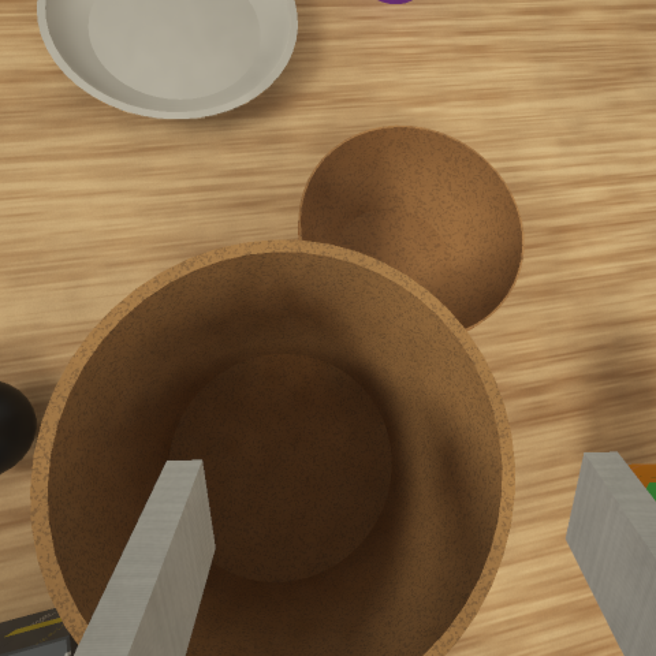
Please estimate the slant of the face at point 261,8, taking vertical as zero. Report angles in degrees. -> 66
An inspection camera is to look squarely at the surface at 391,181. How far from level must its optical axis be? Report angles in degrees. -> 35
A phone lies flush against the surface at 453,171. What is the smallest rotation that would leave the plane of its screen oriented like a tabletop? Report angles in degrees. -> 76
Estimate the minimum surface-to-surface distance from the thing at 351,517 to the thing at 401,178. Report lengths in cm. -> 0.8
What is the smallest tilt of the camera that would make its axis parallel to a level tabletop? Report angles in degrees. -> 75
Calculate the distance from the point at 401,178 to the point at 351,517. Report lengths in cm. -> 17.4
